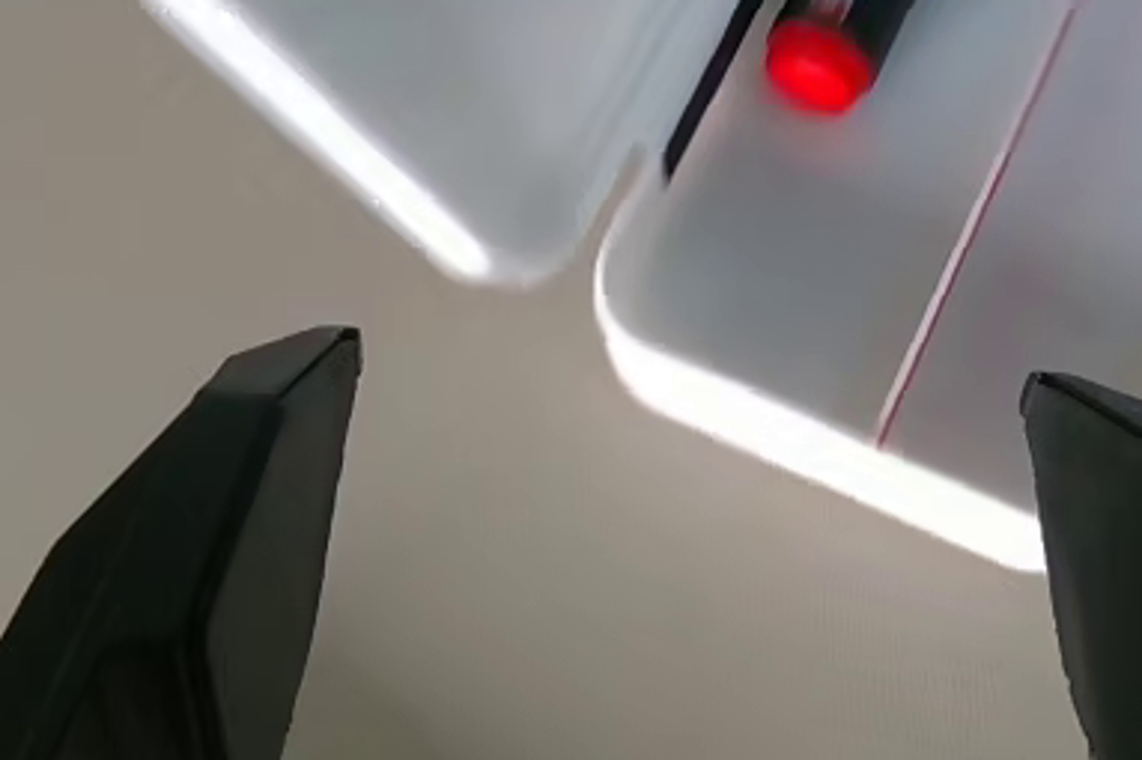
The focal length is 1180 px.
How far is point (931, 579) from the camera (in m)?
0.169
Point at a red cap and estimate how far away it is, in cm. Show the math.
Pixel: (818, 67)
Opposite edges: (769, 35), (861, 97)
Span in the image = √((861 - 769)² + (97 - 35)²) = 111 px
Actual span ≈ 1.7 cm
Depth = focal length × actual span / span in the image = 1180 × 1.7 / 111 = 18.1 cm
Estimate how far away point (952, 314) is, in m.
0.180
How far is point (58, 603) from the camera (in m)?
0.079
